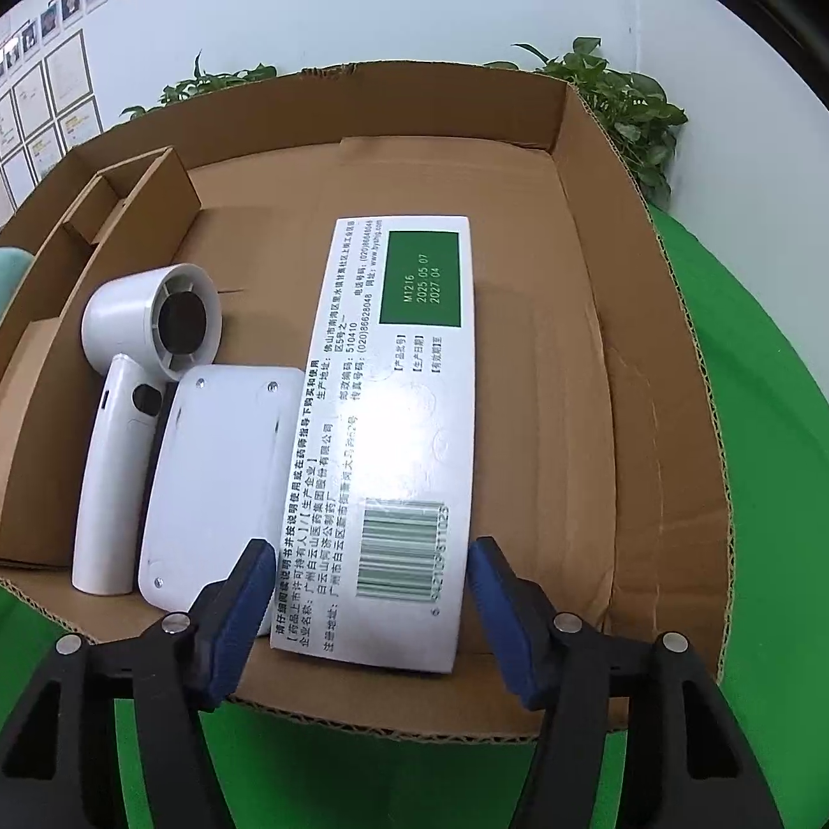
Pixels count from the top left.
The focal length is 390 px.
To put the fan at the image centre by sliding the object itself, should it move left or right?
right
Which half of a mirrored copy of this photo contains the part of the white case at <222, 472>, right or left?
right
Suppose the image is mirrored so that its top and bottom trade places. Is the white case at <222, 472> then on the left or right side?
left
